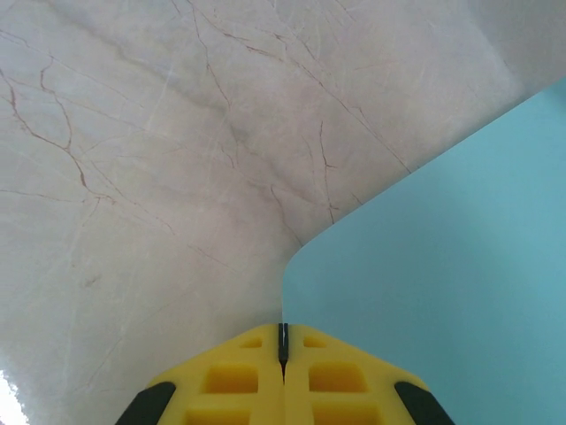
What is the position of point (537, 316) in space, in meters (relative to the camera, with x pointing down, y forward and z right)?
(0.038, 0.129, 0.097)

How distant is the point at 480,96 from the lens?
0.149 meters

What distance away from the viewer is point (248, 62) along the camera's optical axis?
0.391ft

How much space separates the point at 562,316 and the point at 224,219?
5.22 inches

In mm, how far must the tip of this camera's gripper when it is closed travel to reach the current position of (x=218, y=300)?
24

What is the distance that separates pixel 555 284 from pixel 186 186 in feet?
0.470

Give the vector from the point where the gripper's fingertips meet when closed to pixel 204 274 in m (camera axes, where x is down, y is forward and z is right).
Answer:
(-0.017, 0.010, -0.023)

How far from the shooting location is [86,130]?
0.100 m

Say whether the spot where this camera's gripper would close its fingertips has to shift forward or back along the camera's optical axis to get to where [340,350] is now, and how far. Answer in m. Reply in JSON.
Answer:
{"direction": "back", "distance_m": 0.018}

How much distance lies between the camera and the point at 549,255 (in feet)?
0.445

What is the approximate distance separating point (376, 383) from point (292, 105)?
0.091 meters

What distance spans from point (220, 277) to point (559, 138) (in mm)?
155

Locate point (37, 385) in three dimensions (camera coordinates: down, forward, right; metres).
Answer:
(0.043, 0.086, -0.060)

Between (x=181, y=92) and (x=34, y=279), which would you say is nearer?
(x=34, y=279)

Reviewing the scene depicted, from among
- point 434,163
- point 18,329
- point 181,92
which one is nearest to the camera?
point 18,329

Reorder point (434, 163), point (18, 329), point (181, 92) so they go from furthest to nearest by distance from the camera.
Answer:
1. point (434, 163)
2. point (181, 92)
3. point (18, 329)

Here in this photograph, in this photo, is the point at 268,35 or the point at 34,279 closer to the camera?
the point at 34,279

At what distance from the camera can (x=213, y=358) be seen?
0.072m

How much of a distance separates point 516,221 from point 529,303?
1.22 inches

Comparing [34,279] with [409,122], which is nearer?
[34,279]

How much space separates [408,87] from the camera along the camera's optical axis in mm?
138

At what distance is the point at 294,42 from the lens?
12.6cm

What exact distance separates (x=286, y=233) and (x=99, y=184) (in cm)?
5.7

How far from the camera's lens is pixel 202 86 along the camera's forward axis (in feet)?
0.370

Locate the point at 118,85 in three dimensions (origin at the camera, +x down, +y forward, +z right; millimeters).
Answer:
(-39, 105, -49)

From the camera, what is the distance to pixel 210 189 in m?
0.108

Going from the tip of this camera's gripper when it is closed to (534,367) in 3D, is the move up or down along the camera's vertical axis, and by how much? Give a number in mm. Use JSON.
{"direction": "down", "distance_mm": 20}
